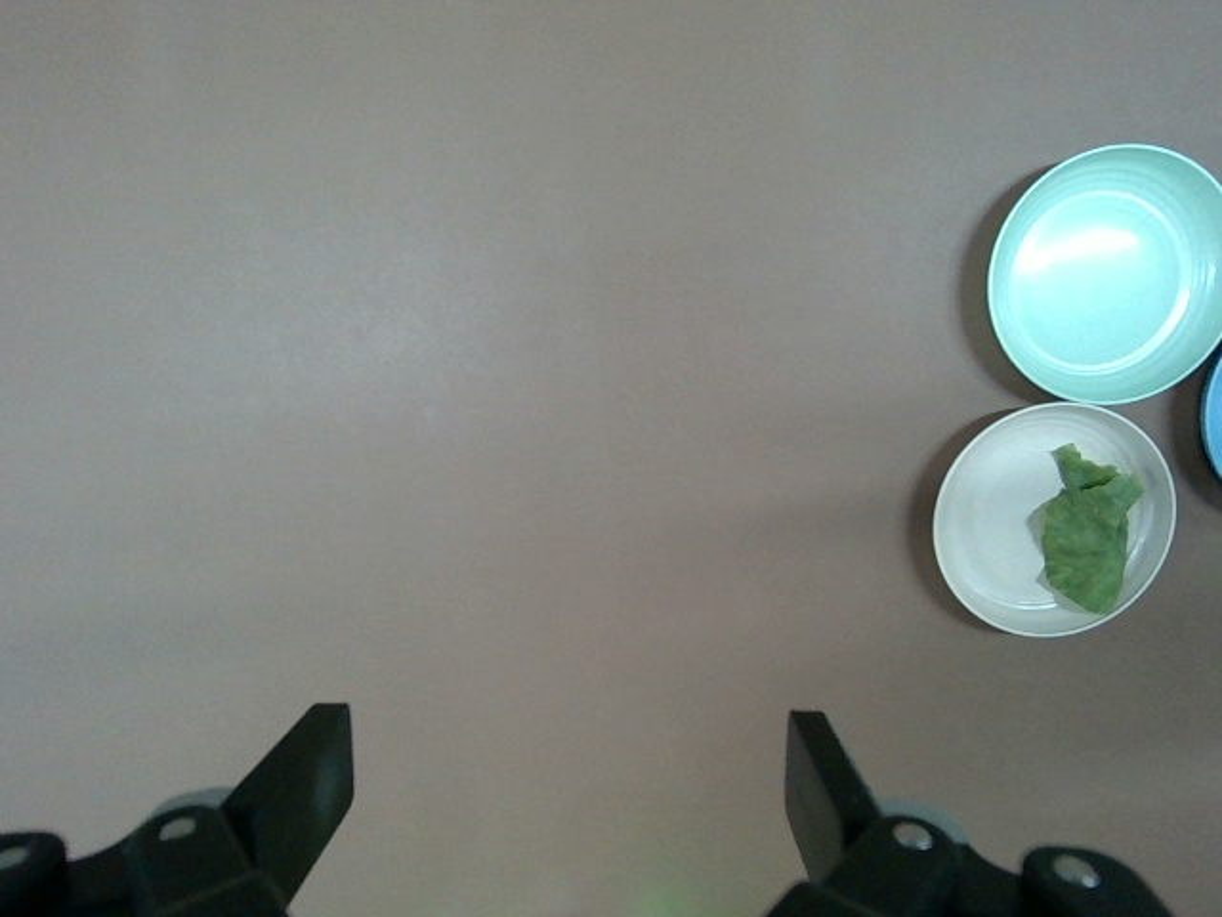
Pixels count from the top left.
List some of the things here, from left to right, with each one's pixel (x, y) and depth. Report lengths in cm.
- white plate: [990, 556]; 63.1 cm
- green lettuce leaf: [1085, 526]; 60.5 cm
- mint green plate: [1106, 285]; 59.5 cm

